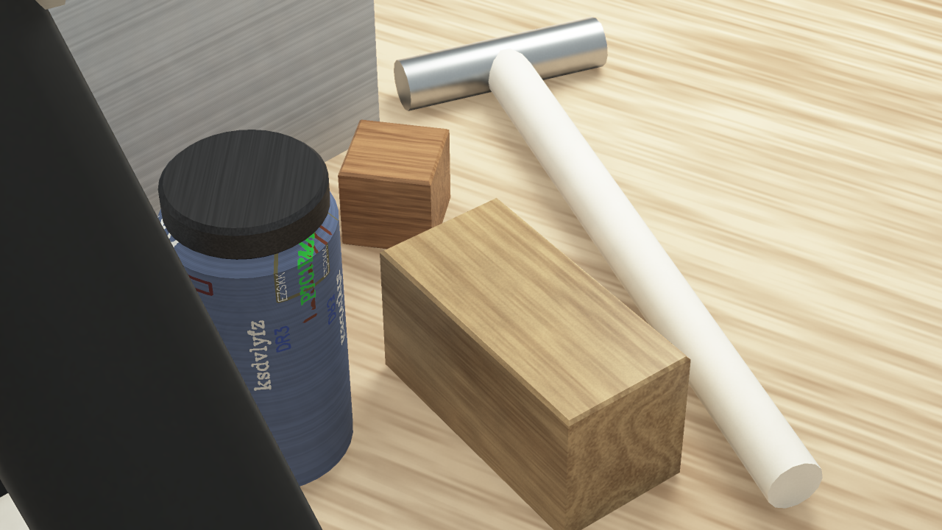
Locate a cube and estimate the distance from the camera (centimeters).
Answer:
(393, 183), 85.1 centimeters

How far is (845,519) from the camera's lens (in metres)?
0.750

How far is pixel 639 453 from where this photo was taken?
29.12 inches

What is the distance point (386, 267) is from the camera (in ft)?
2.546

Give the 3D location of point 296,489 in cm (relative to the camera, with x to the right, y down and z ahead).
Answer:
(-5.0, 6.4, 53.1)

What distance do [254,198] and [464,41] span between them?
35.2 centimetres

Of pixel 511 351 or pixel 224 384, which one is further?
pixel 511 351

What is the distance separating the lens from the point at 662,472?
75.9 cm

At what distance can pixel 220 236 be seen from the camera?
671mm

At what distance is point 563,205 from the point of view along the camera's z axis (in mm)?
903

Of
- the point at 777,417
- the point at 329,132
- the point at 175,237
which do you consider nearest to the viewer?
the point at 175,237

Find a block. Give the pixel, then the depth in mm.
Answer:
[534, 364], 722 mm

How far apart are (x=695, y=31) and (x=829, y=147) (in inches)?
4.76

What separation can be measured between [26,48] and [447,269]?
0.318 meters

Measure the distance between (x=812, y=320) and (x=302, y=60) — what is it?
0.268 metres

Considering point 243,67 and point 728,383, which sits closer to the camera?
point 728,383

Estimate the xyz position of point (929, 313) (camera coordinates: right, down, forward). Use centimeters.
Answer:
(20.8, 2.2, 84.3)

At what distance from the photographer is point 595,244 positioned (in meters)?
0.866

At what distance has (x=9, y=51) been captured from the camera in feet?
1.526
